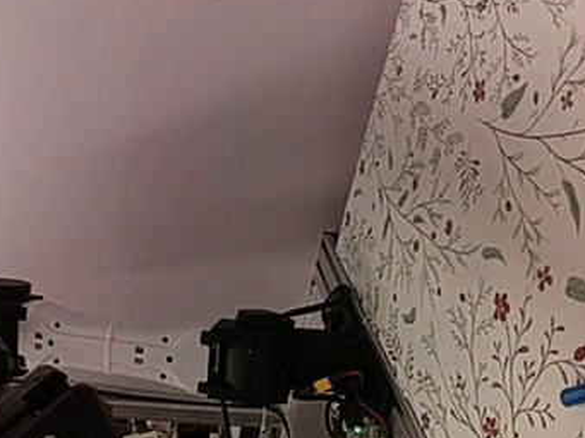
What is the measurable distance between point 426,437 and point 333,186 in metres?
0.382

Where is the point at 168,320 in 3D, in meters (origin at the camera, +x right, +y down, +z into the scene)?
(-0.171, 0.135, 0.786)

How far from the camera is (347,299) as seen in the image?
24.38 inches

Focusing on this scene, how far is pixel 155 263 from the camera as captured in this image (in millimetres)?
751

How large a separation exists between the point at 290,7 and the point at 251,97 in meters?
0.113

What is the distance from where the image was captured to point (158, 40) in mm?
640

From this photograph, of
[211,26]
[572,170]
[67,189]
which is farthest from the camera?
[67,189]

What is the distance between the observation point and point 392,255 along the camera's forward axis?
1.746 feet

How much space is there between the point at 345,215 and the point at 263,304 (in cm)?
19.1

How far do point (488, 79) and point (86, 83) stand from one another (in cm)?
45.8

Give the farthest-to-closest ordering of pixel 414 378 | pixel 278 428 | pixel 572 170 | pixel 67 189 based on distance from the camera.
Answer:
pixel 278 428 → pixel 67 189 → pixel 414 378 → pixel 572 170

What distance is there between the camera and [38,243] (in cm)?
71.6

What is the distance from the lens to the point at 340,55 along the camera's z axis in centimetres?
66.9

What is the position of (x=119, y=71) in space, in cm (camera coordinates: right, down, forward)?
(-20.3, -17.0, 64.7)

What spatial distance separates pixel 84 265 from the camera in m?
0.737

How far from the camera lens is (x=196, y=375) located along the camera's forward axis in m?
0.519

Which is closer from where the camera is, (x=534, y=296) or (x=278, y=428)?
(x=534, y=296)

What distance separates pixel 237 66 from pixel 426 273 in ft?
1.139

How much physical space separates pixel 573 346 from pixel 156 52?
1.784ft

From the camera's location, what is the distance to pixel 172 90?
0.666 meters

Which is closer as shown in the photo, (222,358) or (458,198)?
(458,198)

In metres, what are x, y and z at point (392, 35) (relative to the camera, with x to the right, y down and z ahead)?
(0.112, -0.218, 0.662)

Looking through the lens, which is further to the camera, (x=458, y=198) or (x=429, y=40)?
(x=429, y=40)
